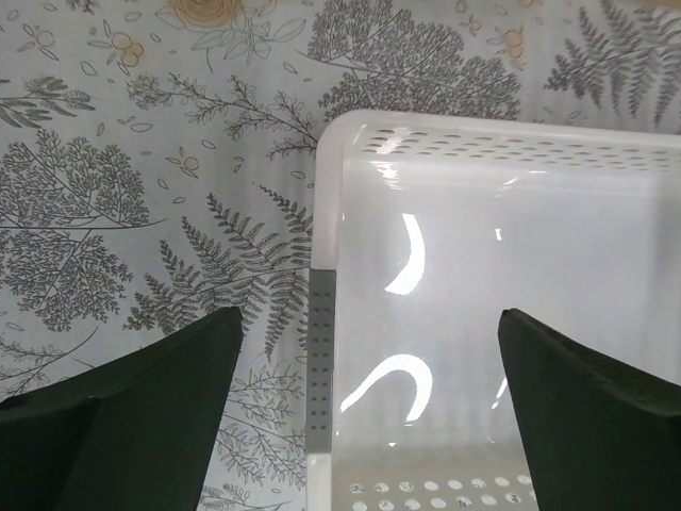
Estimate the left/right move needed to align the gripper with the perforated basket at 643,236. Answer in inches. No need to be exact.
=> right: 7 in
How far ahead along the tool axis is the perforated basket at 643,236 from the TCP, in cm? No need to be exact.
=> ~12 cm
